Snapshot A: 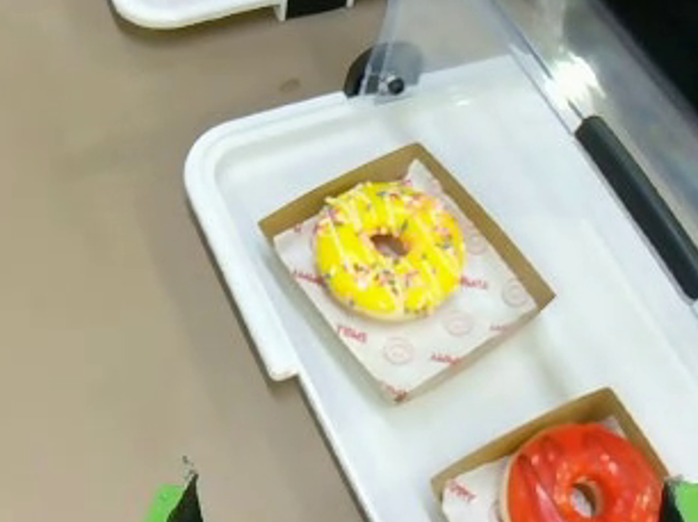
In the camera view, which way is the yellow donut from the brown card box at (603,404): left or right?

left

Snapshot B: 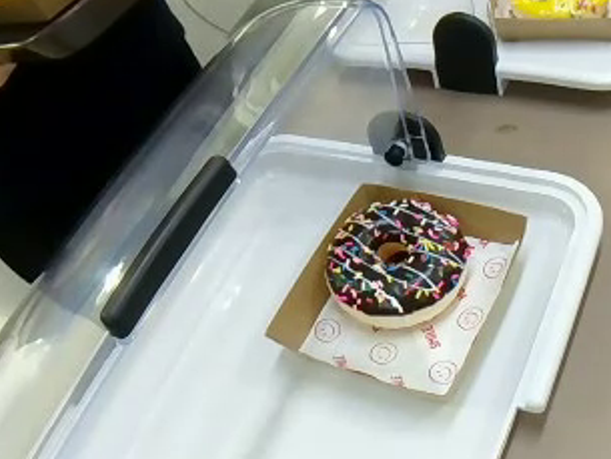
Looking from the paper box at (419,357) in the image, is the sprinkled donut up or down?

up

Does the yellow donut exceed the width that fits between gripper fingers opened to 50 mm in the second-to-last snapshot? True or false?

true

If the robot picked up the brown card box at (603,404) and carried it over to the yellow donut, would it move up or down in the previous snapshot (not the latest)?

up

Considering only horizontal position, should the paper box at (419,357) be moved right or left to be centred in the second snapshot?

left

